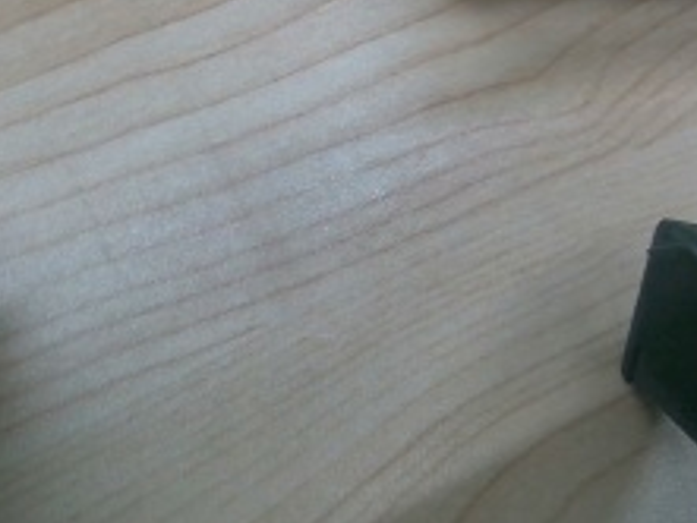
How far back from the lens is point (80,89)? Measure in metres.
~0.108 m
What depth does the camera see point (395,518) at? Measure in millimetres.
~90 mm
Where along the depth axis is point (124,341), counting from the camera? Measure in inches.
~3.7 in
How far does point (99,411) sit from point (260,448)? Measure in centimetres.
~2.2 cm
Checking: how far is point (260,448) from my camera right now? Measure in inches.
~3.6 in
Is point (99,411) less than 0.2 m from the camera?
yep
